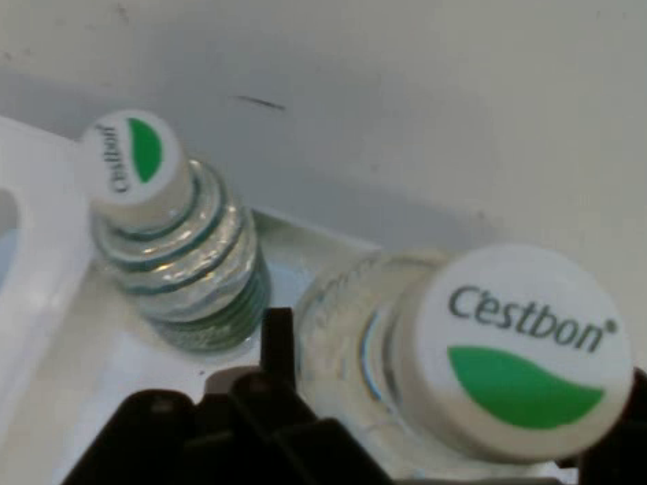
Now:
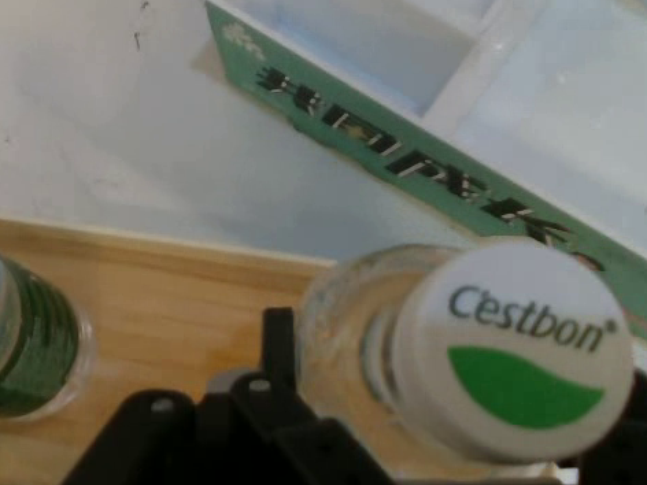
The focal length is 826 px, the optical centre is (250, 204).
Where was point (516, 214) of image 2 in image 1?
out of view
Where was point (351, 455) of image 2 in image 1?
on the gripper
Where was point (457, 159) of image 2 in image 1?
out of view
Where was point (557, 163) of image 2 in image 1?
out of view
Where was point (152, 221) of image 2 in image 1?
out of view
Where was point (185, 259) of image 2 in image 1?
out of view
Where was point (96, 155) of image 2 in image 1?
out of view
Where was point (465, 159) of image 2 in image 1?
out of view
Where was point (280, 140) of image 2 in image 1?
out of view
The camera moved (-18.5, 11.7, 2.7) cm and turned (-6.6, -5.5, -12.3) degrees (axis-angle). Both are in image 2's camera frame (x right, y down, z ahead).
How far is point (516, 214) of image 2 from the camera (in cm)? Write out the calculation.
Same point in image 1: out of view, so can't triangulate
Depth by eye ~ 32.5 cm
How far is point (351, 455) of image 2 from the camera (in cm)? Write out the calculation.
Same point in image 1: it moves with the camera, so can't triangulate
Depth by eye ~ 10.6 cm
